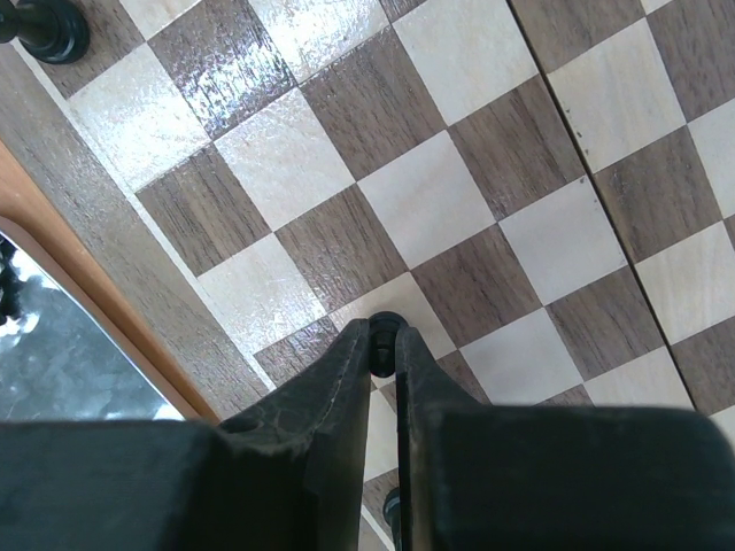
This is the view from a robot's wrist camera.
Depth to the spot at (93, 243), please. 15.8 centimeters
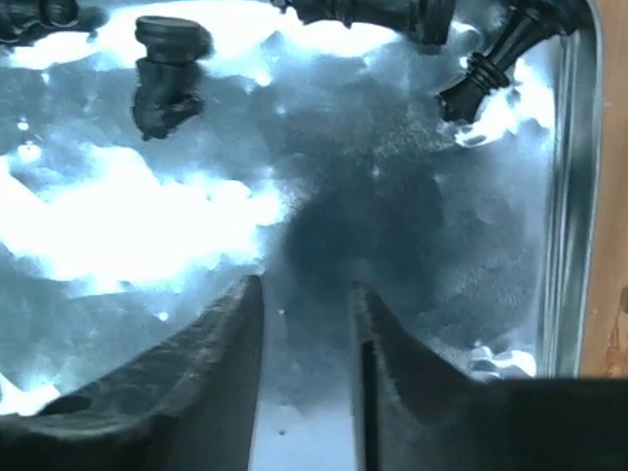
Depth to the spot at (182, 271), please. 17.8 centimeters
